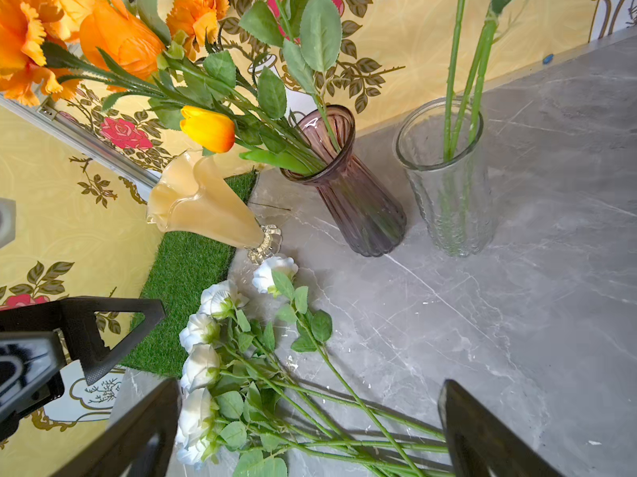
In pixel coordinates where y counts downward from the top row, which of the flower @ (x=210, y=128) or the purple vase @ (x=366, y=212) has the larger y value?
The purple vase

If a scanner read the photo column by column starting from the left, which would it reach first: the flower @ (x=210, y=128) or the purple vase @ (x=366, y=212)?
The flower

Horizontally speaking, is the purple vase @ (x=366, y=212) between the flower @ (x=210, y=128) and the left edge of the image?
No

